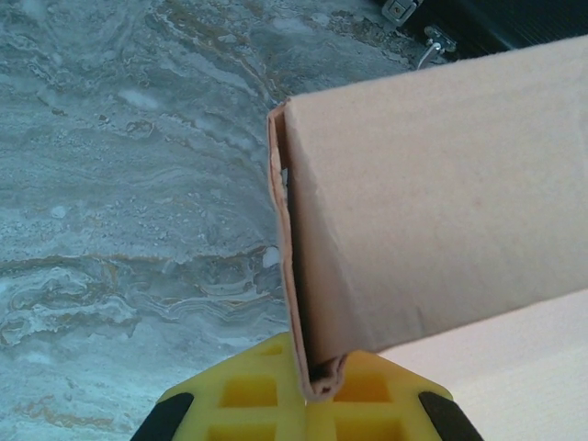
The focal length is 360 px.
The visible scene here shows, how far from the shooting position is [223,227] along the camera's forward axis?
0.32 metres

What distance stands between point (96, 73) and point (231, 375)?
1.049ft

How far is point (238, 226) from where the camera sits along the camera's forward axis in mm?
319

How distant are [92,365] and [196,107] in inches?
9.09

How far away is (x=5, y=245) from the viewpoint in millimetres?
279

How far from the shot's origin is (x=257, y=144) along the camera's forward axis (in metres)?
0.33

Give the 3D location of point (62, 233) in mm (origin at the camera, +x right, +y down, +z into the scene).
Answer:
(-190, 10, 289)

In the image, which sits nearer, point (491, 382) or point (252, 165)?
point (491, 382)

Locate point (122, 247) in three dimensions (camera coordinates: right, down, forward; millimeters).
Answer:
(-146, 22, 297)

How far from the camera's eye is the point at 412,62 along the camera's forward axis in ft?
1.21

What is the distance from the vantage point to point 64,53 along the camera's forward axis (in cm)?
29.7

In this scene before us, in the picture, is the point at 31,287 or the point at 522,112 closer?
the point at 522,112

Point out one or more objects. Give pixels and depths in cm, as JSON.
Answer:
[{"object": "paper box", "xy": [432, 201], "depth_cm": 4.9}]

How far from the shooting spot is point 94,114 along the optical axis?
0.981 ft

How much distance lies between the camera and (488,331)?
0.14 metres

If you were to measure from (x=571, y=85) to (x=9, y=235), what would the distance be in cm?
35.3

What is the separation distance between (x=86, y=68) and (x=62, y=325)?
0.21 m
